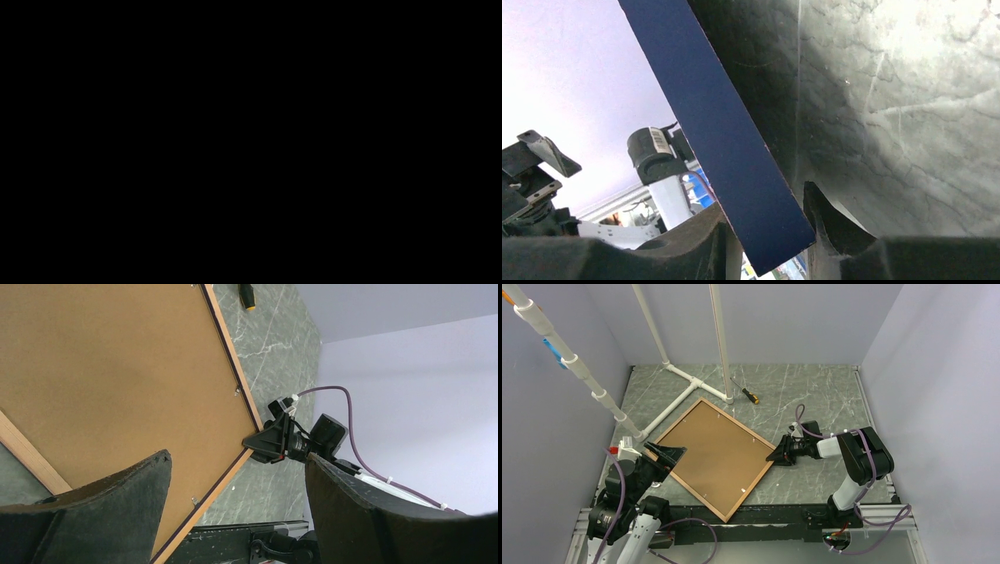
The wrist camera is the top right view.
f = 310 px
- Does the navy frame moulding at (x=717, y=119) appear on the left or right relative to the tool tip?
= left
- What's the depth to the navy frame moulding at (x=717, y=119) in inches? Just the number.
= 4
